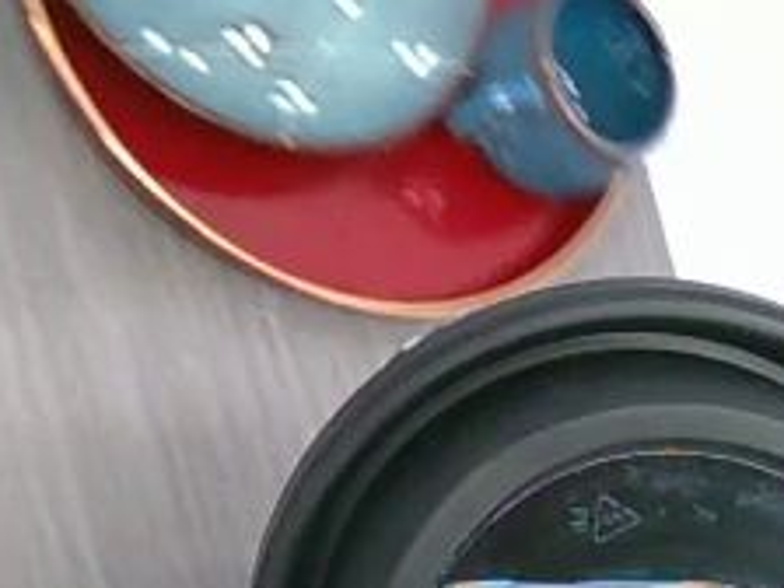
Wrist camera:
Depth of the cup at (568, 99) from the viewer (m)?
0.57 m
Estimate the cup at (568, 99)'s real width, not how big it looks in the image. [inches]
4 in
